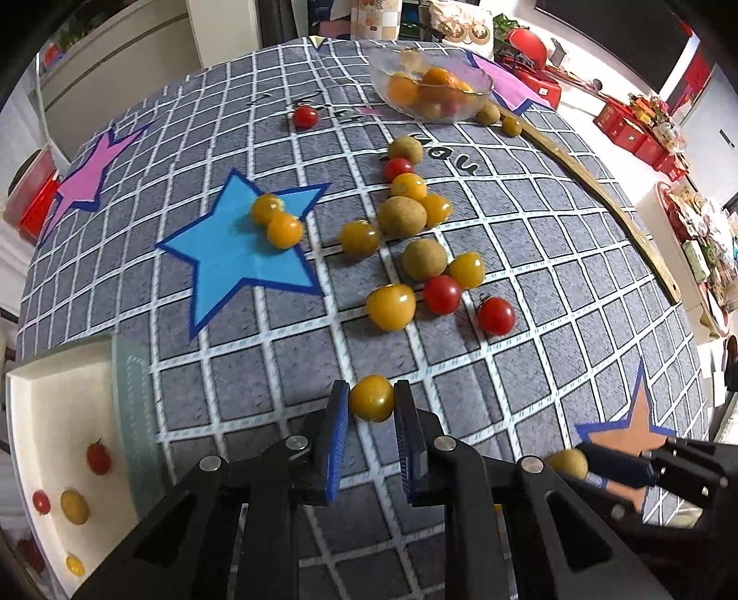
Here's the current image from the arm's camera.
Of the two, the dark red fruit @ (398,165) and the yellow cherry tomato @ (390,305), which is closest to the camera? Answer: The yellow cherry tomato.
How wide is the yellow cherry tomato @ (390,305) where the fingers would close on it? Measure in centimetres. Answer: Roughly 2.4 centimetres.
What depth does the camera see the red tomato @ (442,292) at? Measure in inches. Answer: Roughly 5.7 inches.
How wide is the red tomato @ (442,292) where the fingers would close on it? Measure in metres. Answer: Roughly 0.020 metres.
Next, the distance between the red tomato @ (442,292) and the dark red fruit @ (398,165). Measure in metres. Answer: Roughly 0.098 metres.
